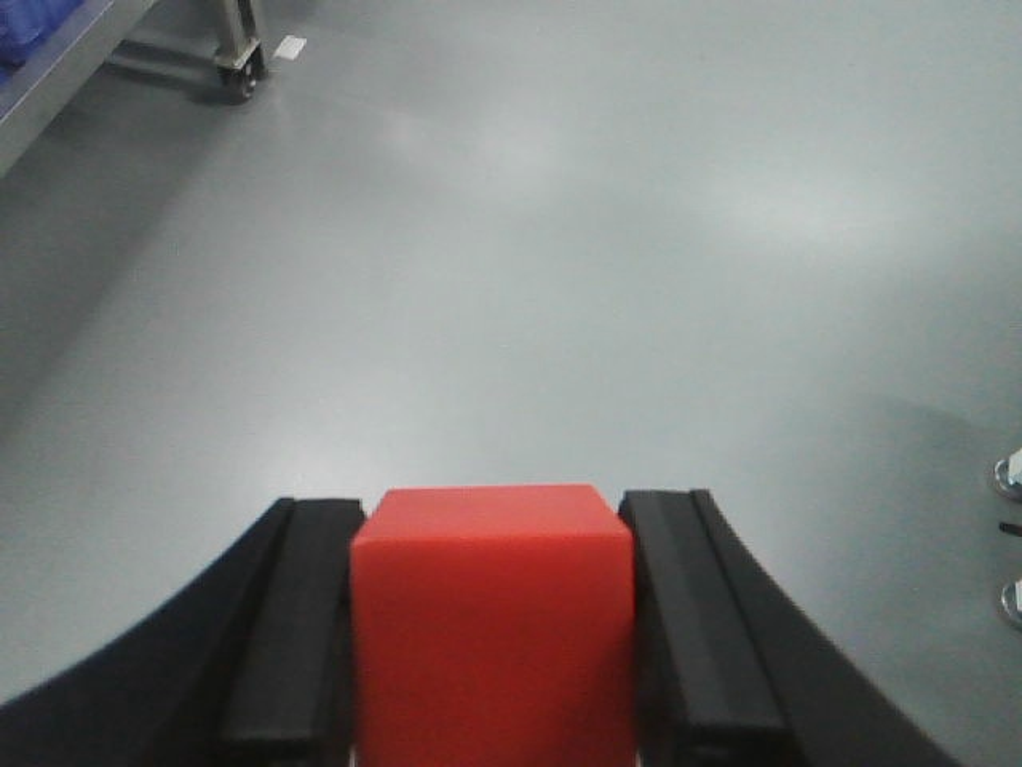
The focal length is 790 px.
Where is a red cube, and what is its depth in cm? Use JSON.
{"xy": [495, 595], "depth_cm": 10.5}
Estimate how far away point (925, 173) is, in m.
1.559
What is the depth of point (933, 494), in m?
1.206
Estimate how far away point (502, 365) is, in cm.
126.7
